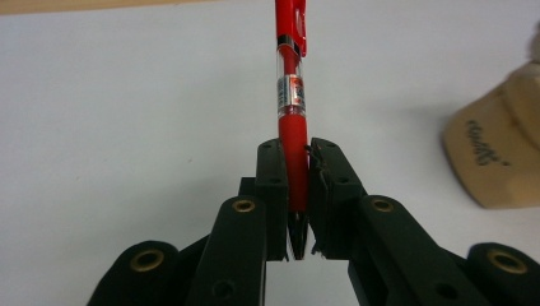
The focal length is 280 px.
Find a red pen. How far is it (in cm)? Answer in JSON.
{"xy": [287, 75], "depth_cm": 12.0}
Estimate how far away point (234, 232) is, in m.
0.063
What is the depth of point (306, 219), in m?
0.097
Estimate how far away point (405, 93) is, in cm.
24.2
